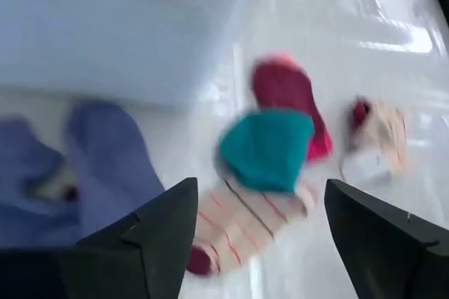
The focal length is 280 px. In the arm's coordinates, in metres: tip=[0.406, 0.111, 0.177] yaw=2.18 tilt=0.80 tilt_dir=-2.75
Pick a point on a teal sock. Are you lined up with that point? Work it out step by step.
Teal sock: at (266, 150)
Going straight down, the gripper lands at: (211, 235)
Gap right in the image ≈ 0.047 m
Gap up in the image ≈ 0.077 m
Image right, in the arm's axes = (cos(yaw), sin(yaw)) = (cos(2.18), sin(2.18)) = (-0.572, 0.820)
Image up, in the arm's axes = (-sin(yaw), cos(yaw)) = (-0.820, -0.572)
Move = gap right * image right + gap up * image up = 0.047 * (-0.572, 0.820) + 0.077 * (-0.820, -0.572) = (-0.090, -0.006) m
New position = tip + move = (0.406, 0.111) + (-0.090, -0.006) = (0.316, 0.105) m
Length of the move = sqrt((-0.090)^2 + (-0.006)^2) = 0.090 m
Lined up (within 0.02 m)? 0.090 >= 0.02, so no
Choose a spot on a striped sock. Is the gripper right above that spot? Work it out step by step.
Striped sock: at (252, 216)
Going straight down, the gripper lands at: (211, 235)
Gap right in the image ≈ 0.042 m
Gap up in the image ≈ 0.020 m
Image right, in the arm's axes = (cos(yaw), sin(yaw)) = (cos(2.18), sin(2.18)) = (-0.572, 0.820)
Image up, in the arm's axes = (-sin(yaw), cos(yaw)) = (-0.820, -0.572)
Move = gap right * image right + gap up * image up = 0.042 * (-0.572, 0.820) + 0.020 * (-0.820, -0.572) = (-0.040, 0.023) m
New position = tip + move = (0.406, 0.111) + (-0.040, 0.023) = (0.366, 0.134) m
Length of the move = sqrt((-0.040)^2 + 0.023^2) = 0.046 m
Lined up (within 0.02 m)? 0.046 >= 0.02, so no
